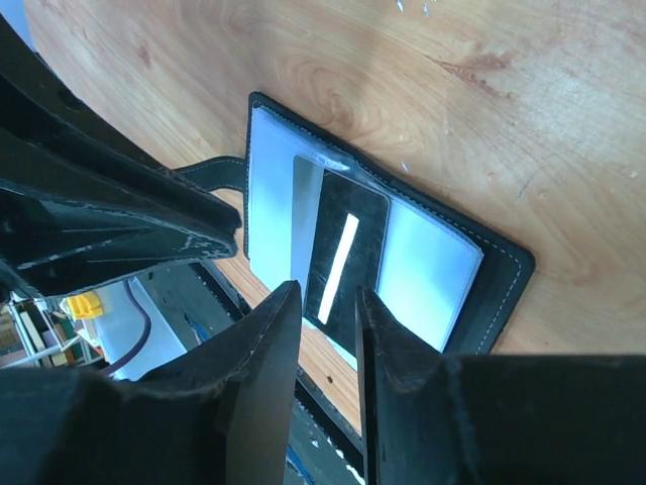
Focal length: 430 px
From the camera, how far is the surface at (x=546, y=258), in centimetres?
The distance from the camera to the surface at (x=546, y=258) is 12.9 centimetres.
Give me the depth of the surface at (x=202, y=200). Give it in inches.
The range from the camera to the surface at (x=202, y=200) is 7.2 inches.
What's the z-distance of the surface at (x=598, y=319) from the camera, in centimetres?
The surface at (x=598, y=319) has a depth from the camera of 12.3 centimetres.
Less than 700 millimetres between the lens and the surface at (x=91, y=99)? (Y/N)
Y.
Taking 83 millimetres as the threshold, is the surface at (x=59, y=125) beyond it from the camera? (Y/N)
Y.
